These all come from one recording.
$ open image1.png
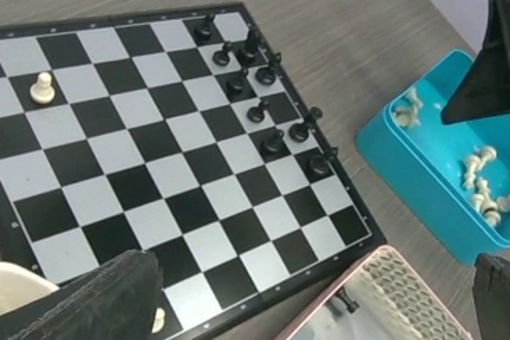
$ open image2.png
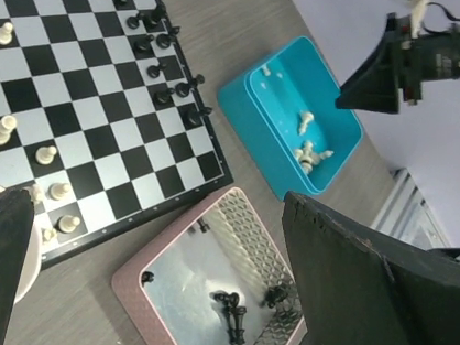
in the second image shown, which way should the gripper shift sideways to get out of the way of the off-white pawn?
Right.
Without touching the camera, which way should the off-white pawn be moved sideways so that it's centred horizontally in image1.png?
Right.
